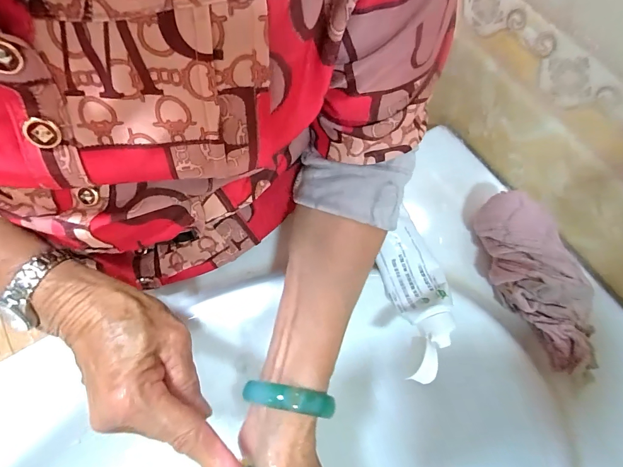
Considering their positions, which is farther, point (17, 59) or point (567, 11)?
point (567, 11)

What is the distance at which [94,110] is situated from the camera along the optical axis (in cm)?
14.2

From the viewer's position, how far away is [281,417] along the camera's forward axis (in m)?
0.22

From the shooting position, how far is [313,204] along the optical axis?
0.25 metres

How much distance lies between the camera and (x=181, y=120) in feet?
0.49

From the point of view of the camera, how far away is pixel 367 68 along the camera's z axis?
0.18m

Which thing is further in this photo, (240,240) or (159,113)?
(240,240)

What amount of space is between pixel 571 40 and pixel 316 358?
308 millimetres

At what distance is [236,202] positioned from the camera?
23.6 cm

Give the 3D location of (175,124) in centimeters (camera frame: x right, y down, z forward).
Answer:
(-5.8, -4.7, 15.0)

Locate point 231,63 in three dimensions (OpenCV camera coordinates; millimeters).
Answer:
(-31, -66, 137)

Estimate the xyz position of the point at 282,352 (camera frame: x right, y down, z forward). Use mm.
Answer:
(-20, 82, 243)

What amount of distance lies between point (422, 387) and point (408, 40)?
0.990ft

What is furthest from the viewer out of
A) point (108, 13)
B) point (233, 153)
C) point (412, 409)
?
point (412, 409)

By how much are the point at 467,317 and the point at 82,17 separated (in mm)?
329

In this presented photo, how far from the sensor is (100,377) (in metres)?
0.20

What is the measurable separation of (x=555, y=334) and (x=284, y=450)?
23.5cm

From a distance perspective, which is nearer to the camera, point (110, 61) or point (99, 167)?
point (110, 61)

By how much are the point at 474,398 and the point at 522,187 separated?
0.22 m

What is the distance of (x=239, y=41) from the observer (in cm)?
13.3

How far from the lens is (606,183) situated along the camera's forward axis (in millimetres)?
301

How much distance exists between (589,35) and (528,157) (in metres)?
0.12

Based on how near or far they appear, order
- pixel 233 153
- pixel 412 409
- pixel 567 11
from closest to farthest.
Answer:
pixel 233 153
pixel 567 11
pixel 412 409
